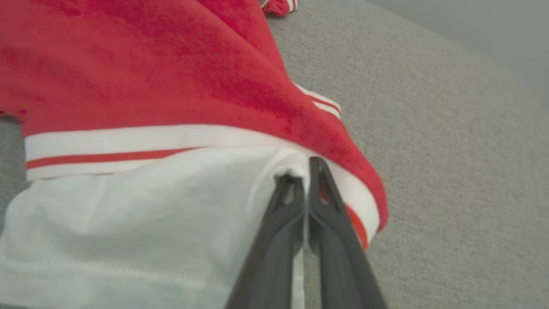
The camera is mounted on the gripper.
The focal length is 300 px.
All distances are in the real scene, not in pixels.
Straight-line distance, pixel x=462, y=140 to pixel x=93, y=79: 24.4 cm.
Pixel x=495, y=150 sits 22.2 cm from the camera.
The direct distance between pixel x=495, y=150 and pixel x=327, y=80 works out to 15.0 cm.
